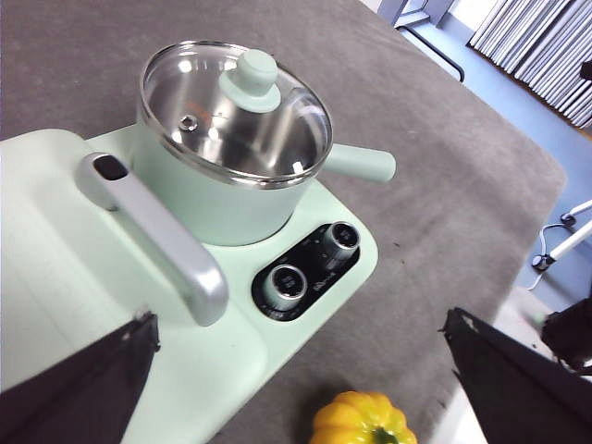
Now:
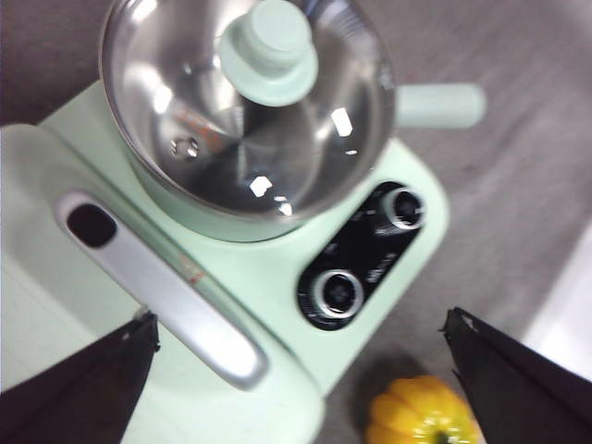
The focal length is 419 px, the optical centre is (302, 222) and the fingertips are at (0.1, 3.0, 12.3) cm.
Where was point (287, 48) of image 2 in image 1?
[264, 69]
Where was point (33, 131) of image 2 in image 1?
[72, 135]
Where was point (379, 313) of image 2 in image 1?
[322, 317]
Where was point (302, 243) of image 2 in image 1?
[258, 253]
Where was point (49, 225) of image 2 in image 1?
[67, 188]
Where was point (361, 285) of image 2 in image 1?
[307, 281]
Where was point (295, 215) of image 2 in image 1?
[257, 177]
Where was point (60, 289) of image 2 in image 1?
[73, 240]
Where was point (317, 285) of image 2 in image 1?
[270, 274]
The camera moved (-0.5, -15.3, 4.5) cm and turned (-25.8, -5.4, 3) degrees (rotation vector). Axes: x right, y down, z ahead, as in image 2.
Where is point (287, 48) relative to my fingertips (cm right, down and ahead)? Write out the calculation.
Match in image 1: (264, 69)
Lens distortion: small
With the camera's turn undone = (264, 69) rotated by (25.8, 5.4, -3) degrees = (281, -205)
Disparity in y = -205 − 48 = -253 px
Pixels from centre = -205 − 222 = -427 px
Depth = (focal length × move down − pixels from centre × move ahead) / disparity = (419 × (-15.3) − (-427) × 4.5) / (-253) = (-6410.7 − (-1921.5)) / (-253) = -4489.2 / (-253) = 17.7 cm
Right of the camera = (x − centre x) × depth / focal length = (287 − 302) × 17.7 / 419 = -0.6 cm
Down from the camera = (y − centre y) × depth / focal length = (48 − 222) × 17.7 / 419 = -7.4 cm
From the fingertips = (right, down, depth) − fingertips = (-0.6, -7.4, 17.7) − (0.1, 3.0, 12.3) = (-0.7, -10.4, 5.4) cm
Between the fingers? no
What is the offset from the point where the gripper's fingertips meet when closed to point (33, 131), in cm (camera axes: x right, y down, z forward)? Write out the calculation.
Match in image 1: (72, 135)
Lens distortion: small
With the camera's turn undone = (72, 135) rotated by (25.8, 5.4, -3) degrees = (68, -73)
Disparity in y = -73 − 131 = -204 px
Pixels from centre = -73 − 222 = -295 px
Depth = (focal length × move down − pixels from centre × move ahead) / disparity = (419 × (-15.3) − (-295) × 4.5) / (-204) = (-6410.7 − (-1327.5)) / (-204) = -5083.2 / (-204) = 24.9 cm
Right of the camera = (x − centre x) × depth / focal length = (33 − 302) × 24.9 / 419 = -16.0 cm
Down from the camera = (y − centre y) × depth / focal length = (131 − 222) × 24.9 / 419 = -5.4 cm
From the fingertips = (right, down, depth) − fingertips = (-16.0, -5.4, 24.9) − (0.1, 3.0, 12.3) = (-16.1, -8.4, 12.6) cm
Between the fingers? no
